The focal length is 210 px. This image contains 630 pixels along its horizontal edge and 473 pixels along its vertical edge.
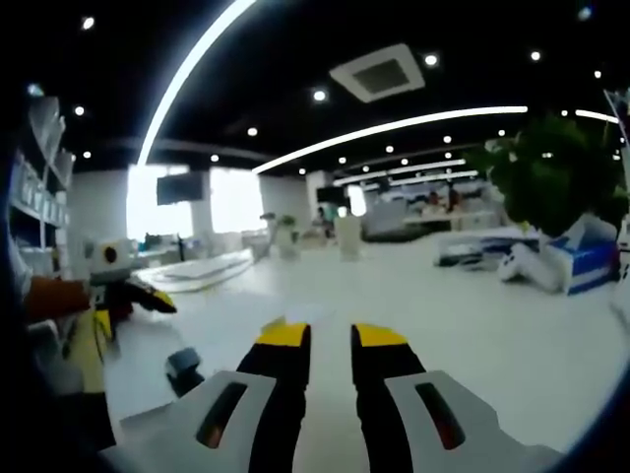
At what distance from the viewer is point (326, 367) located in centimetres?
15.1

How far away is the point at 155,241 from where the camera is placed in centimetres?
249.2

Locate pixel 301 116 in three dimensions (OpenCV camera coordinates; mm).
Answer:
(-467, -2090, 3451)

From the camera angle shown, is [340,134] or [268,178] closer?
[340,134]

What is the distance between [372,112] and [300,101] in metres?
1.409

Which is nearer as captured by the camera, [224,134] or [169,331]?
[169,331]

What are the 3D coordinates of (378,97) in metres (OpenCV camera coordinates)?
(0.772, -1.997, 2.626)

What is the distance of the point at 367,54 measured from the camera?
1706 millimetres

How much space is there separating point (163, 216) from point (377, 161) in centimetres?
518.4

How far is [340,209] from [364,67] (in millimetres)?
3020

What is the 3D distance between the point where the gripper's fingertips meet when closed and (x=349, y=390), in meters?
0.062

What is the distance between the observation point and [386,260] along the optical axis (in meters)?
0.539

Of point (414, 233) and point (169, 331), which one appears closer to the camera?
point (169, 331)

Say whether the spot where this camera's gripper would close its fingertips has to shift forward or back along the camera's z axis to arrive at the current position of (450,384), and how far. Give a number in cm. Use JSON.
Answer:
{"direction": "back", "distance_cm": 8.2}

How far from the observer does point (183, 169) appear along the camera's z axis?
144.01 inches

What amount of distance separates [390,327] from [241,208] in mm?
5165

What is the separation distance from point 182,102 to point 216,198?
2.465 m

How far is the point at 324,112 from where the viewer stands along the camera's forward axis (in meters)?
3.397

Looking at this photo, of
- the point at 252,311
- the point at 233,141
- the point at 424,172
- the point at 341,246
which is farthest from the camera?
the point at 424,172

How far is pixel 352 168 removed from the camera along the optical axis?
5288 mm

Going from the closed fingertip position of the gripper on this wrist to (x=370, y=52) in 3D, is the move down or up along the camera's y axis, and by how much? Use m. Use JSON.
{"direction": "up", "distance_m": 2.028}

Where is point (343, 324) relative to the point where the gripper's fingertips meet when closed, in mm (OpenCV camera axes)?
(7, 56, 101)

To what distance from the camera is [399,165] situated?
16.492 ft

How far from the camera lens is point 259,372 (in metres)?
0.061

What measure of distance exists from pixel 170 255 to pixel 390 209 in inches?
99.33

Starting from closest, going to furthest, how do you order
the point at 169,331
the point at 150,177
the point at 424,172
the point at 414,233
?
the point at 169,331 → the point at 414,233 → the point at 150,177 → the point at 424,172

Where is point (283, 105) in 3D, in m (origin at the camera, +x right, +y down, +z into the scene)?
(-0.737, -2.078, 3.017)
